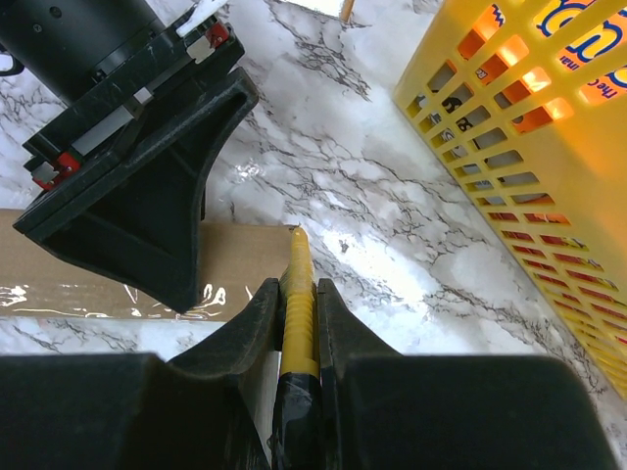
- Please estimate how far the point at (358, 402) lies from the point at (177, 170).
[1] 0.081 meters
[2] 0.251 meters
[3] 0.143 meters
- 3
- Is the camera more than 0.12 meters away from the point at (157, 315)?
[1] No
[2] Yes
- 2
- If you measured straight from the point at (157, 315) to the point at (24, 33) with a ruler, what would you get?
[1] 0.150 meters
[2] 0.724 meters
[3] 0.329 meters
[4] 0.068 meters
- 1
- Compared with the point at (358, 402), is the point at (24, 33) closer to the camera?
[1] Yes
[2] No
- 2
- Let me know the depth of the point at (346, 96).
[1] 0.163 meters
[2] 0.089 meters
[3] 0.551 meters
[4] 0.300 meters
- 4
